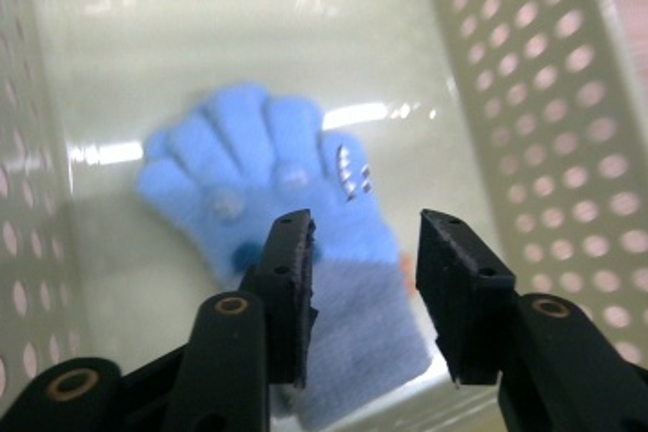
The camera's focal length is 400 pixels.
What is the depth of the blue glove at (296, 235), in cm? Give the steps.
Physical span ≈ 13.3 cm
Edges: (203, 104), (400, 382)
Apparent span = √((400 - 203)² + (382 - 104)²) = 341 px
Depth = focal length × physical span / apparent span = 400 × 13.3 / 341 = 15.6 cm
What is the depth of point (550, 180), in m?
0.178
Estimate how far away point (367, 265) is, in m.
0.157
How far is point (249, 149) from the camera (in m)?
0.158
